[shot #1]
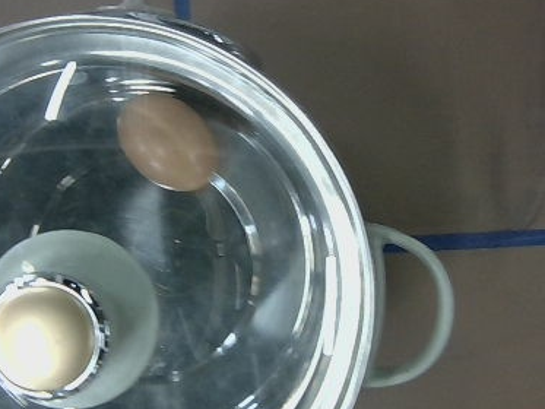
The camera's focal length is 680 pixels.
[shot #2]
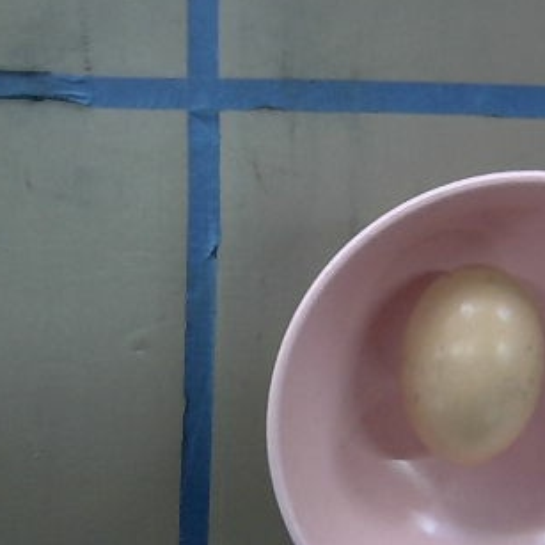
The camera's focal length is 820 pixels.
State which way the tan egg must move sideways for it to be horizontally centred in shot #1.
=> right
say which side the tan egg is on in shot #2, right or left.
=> right
